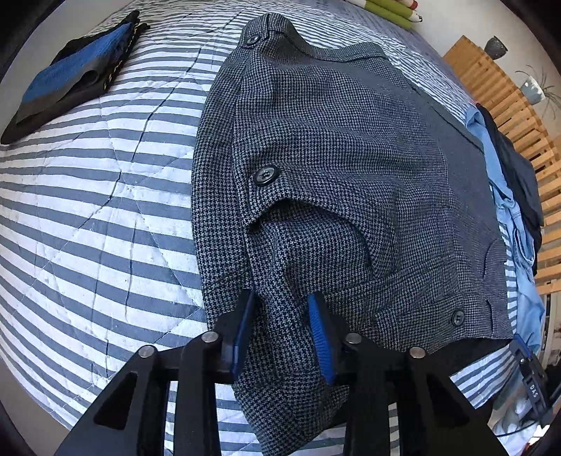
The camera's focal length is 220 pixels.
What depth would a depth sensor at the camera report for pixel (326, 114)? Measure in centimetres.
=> ~17.1 cm
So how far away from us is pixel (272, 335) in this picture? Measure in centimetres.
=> ~11.4 cm
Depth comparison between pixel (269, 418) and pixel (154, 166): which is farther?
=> Pixel (154, 166)
